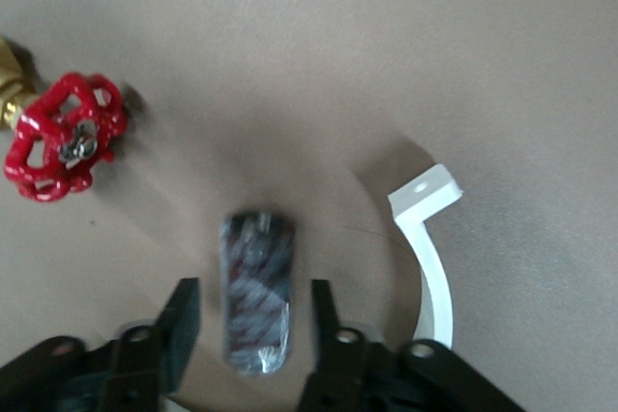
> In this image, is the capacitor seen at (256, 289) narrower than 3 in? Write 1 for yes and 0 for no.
1
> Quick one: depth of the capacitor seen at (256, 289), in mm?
Roughly 168 mm.
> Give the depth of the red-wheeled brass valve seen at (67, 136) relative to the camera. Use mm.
Approximately 140 mm.
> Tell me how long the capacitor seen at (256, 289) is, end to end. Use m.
My estimate is 0.069 m.
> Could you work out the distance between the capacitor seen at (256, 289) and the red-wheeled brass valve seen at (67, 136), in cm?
Looks like 9.1 cm.
